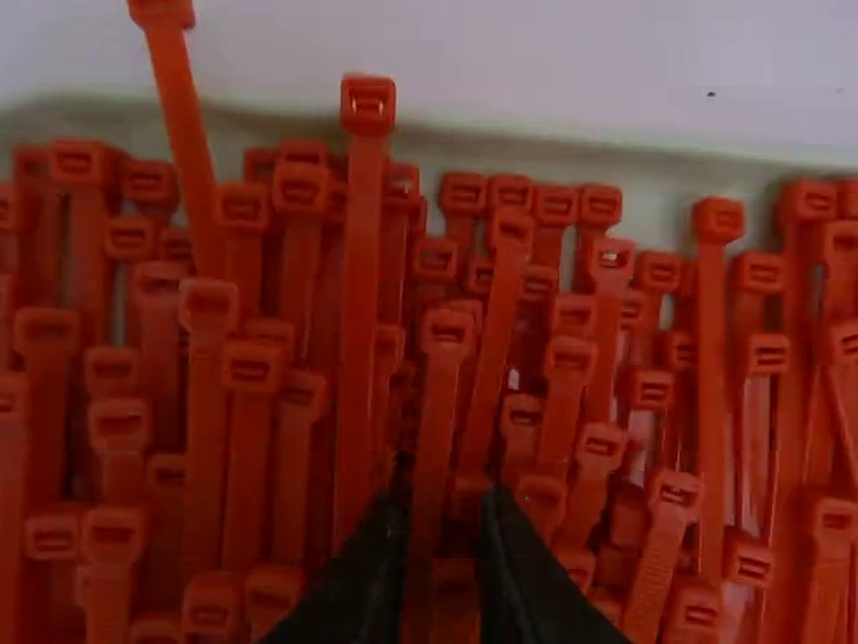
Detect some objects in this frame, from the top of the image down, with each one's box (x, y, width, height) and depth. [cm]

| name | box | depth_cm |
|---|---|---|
| red cable tie | [129, 0, 95, 276] | 8.9 |
| red cable tie | [334, 75, 61, 474] | 9.1 |
| red cable tie | [50, 141, 72, 205] | 9.3 |
| red cable tie | [532, 184, 47, 87] | 10.8 |
| red cable tie | [693, 197, 52, 385] | 10.7 |
| red cable tie | [457, 208, 75, 266] | 10.5 |
| red cable tie | [105, 215, 55, 131] | 9.8 |
| red cable tie | [580, 237, 54, 184] | 10.5 |
| red cable tie | [629, 251, 53, 115] | 11.0 |
| red cable tie | [133, 260, 55, 189] | 9.4 |
| red cable tie | [178, 278, 61, 304] | 8.4 |
| red cable tie | [12, 309, 68, 194] | 9.0 |
| red cable tie | [221, 339, 70, 234] | 8.4 |
| red cable tie | [271, 370, 59, 198] | 9.1 |
| red cable tie | [499, 393, 45, 97] | 9.9 |
| red cable tie | [87, 397, 66, 107] | 8.9 |
| red cable tie | [555, 423, 72, 126] | 9.9 |
| red cable tie | [622, 470, 79, 174] | 9.6 |
| red cable tie | [181, 572, 63, 71] | 8.6 |

